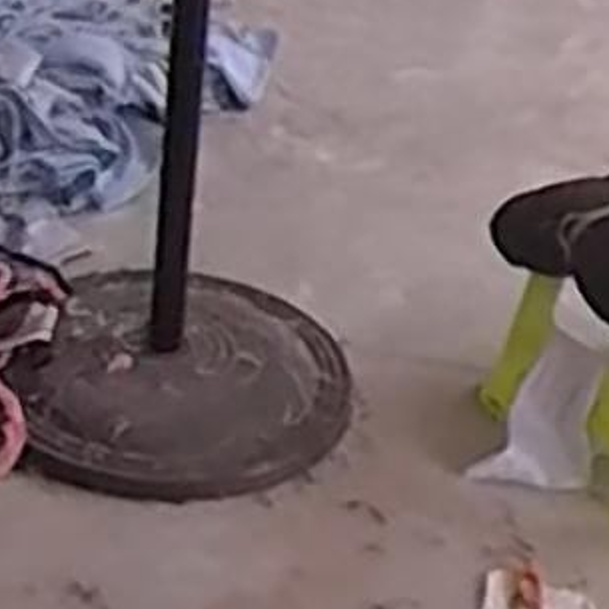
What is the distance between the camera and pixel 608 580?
4.590 ft

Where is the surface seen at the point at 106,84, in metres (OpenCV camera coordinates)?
(-0.254, -0.283, 1.908)

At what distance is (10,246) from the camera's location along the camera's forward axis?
70.10 inches

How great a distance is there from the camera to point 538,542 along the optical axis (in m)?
1.427

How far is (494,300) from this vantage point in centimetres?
179.6

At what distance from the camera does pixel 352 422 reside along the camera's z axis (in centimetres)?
155.1

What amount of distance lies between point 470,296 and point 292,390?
338 millimetres

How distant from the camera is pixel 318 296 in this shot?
1.760 metres

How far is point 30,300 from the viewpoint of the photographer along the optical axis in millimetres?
1622

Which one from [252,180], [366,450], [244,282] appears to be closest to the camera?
[366,450]

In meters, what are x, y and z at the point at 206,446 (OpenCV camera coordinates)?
(-0.096, 0.139, 1.466)

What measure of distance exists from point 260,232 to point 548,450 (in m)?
0.528

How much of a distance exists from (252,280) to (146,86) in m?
0.374

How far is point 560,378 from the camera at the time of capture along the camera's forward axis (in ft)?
4.864

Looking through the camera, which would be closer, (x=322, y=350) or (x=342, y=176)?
(x=322, y=350)

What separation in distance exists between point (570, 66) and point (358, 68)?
14.57 inches

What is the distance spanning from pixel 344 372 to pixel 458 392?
12.4 cm

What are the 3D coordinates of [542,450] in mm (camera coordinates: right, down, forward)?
(232, 143, 1483)

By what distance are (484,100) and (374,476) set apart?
40.12 inches

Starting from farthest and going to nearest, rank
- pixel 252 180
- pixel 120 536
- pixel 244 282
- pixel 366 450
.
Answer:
pixel 252 180 > pixel 244 282 > pixel 366 450 > pixel 120 536

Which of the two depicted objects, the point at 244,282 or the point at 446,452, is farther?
the point at 244,282

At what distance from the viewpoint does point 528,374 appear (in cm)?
150.0
